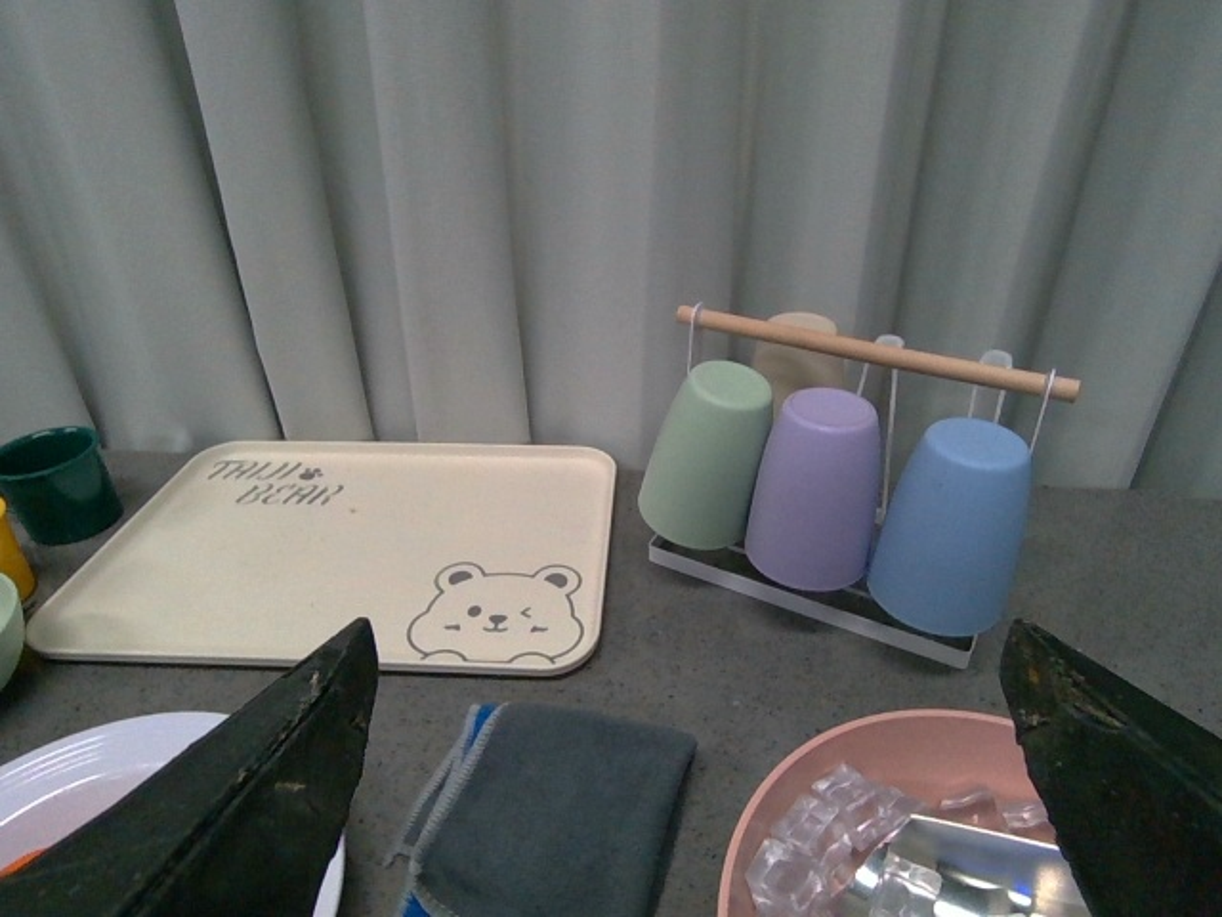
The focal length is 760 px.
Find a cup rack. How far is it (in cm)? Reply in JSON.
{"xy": [846, 610], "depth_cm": 50.0}
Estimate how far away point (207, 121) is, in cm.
53.3
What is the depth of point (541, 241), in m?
0.612
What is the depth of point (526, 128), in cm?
56.8
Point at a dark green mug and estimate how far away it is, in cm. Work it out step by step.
Position in the image: (58, 486)
Edges: (37, 433), (75, 541)
Size in the image = sqrt((75 - 37)^2 + (541 - 433)^2) = 114 px
Physical size ≈ 9.5 cm
Depth = focal length * physical size / size in the image = 760 * 9.5 / 114 = 63.3 cm
